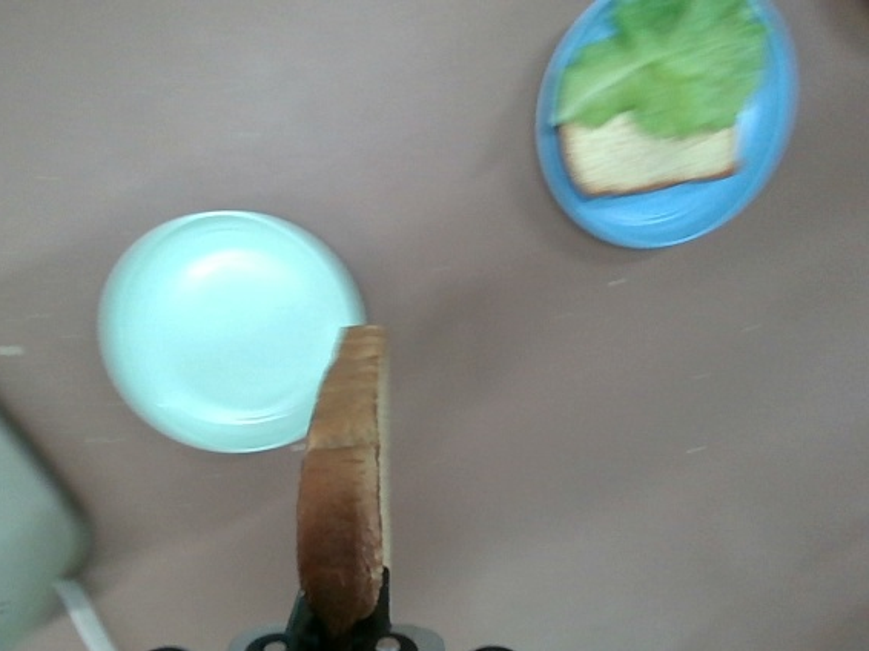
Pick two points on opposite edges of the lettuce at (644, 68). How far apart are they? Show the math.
Actual size ≈ 14.6 cm
Opposite edges: (567, 68), (762, 68)
Apparent size = 762 − 567 = 195 px
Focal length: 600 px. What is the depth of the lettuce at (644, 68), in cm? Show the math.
Depth = focal length × actual size ÷ apparent size = 600 × 14.6 ÷ 195 = 44.9 cm
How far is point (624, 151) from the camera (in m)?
0.461
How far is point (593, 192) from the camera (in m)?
0.462
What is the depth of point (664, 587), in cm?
61.5
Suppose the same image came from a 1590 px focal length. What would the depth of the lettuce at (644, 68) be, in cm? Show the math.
Depth = focal length × actual size ÷ apparent size = 1590 × 14.6 ÷ 195 = 119.0 cm
